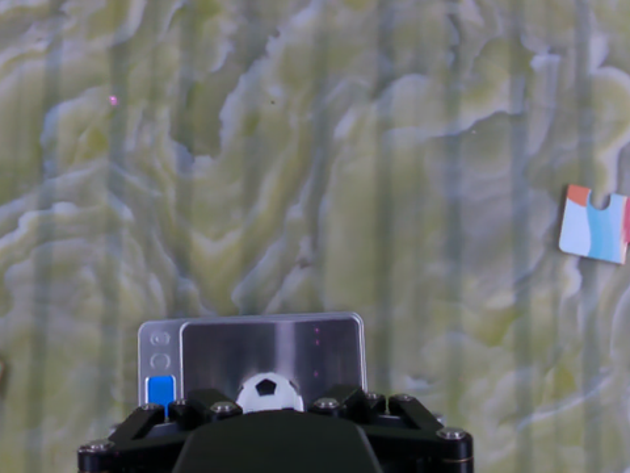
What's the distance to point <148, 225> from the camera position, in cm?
34.4 centimeters.
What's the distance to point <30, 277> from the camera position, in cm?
33.5 centimeters.
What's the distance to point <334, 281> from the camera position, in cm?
34.7 centimeters.
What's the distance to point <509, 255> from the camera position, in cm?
35.6 centimeters.
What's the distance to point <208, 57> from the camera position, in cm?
35.6 centimeters.
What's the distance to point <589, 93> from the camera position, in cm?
37.0 centimeters.
